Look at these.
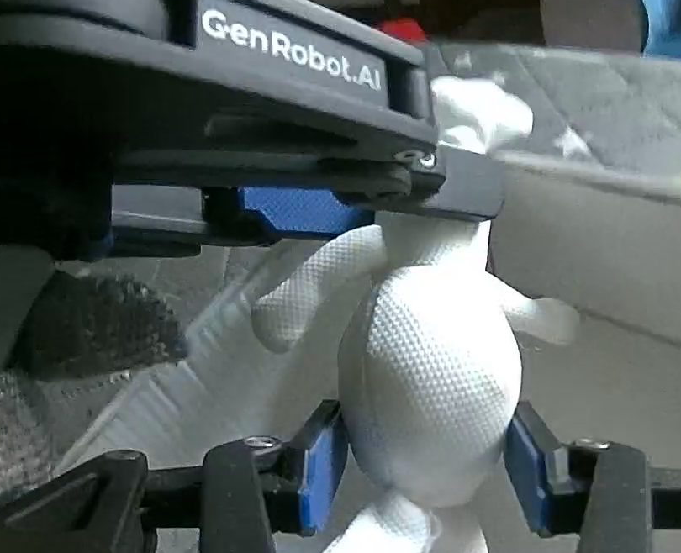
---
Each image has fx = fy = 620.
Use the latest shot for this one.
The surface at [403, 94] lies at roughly 11 cm from the camera.
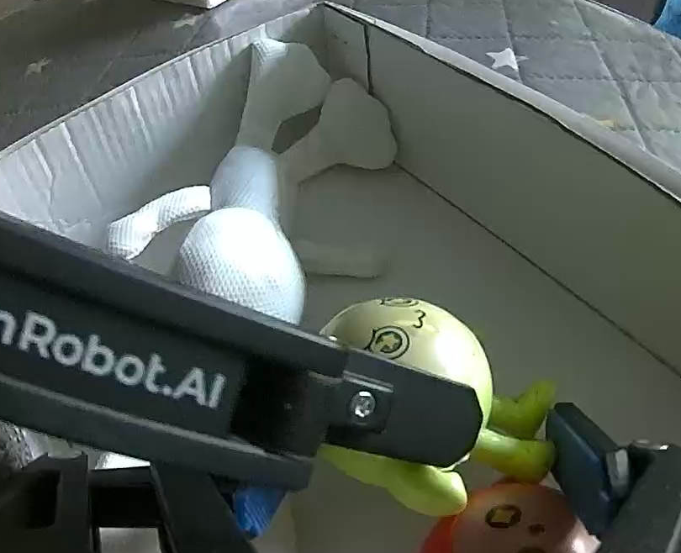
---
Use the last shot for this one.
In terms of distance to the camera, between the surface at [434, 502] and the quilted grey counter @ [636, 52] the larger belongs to the quilted grey counter @ [636, 52].
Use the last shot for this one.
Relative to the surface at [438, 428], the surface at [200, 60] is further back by 11 cm.
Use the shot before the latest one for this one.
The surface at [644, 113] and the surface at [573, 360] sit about 19 cm from each other.
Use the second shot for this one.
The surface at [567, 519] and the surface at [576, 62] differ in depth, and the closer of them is the surface at [567, 519].
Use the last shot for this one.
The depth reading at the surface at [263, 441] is 7 cm.
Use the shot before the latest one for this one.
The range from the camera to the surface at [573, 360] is 22 cm.
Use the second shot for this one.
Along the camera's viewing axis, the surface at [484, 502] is 13 cm out.
